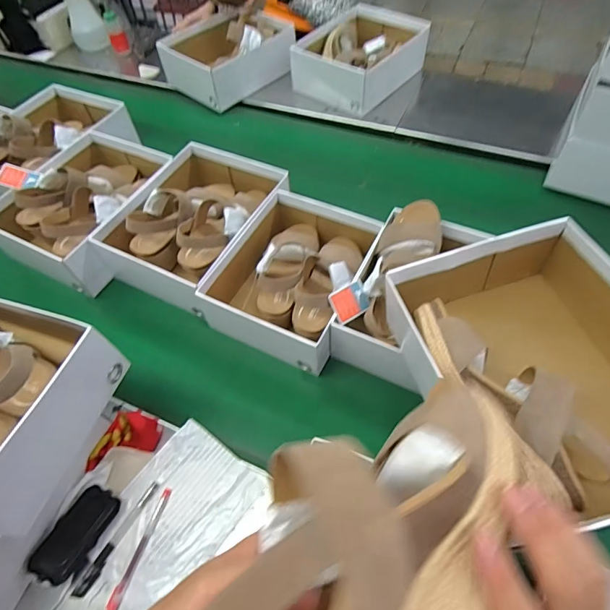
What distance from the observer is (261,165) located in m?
0.79

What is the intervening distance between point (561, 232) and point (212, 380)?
0.54 metres

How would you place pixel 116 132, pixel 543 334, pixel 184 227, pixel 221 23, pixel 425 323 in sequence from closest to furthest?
pixel 425 323 → pixel 543 334 → pixel 184 227 → pixel 116 132 → pixel 221 23

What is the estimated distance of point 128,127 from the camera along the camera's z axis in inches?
36.63

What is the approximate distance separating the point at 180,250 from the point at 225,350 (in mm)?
188

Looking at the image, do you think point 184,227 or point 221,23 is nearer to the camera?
point 184,227

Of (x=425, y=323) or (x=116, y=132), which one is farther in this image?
(x=116, y=132)

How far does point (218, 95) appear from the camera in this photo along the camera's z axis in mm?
1044

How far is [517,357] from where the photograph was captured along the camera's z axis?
1.847 feet

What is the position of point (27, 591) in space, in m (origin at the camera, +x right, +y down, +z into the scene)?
(-0.342, 0.353, 0.498)

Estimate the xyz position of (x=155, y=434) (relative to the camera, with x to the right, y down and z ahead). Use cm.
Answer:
(-21.6, 18.7, 58.5)

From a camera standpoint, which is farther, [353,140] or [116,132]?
[353,140]

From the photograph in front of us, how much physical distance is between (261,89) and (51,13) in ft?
2.57

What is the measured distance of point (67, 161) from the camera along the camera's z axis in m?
0.85

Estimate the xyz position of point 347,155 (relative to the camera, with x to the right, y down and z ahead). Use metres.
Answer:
(0.102, -0.360, 0.977)

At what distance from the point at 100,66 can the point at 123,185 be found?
0.74 metres

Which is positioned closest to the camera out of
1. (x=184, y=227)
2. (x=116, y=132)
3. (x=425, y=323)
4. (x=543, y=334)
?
(x=425, y=323)

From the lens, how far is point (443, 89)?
107.2 cm

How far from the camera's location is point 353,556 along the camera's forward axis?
6.73 inches

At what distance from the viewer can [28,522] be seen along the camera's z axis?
452 mm

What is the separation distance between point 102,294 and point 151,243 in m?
0.14

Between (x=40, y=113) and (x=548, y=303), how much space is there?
115.6cm

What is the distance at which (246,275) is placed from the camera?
2.456ft
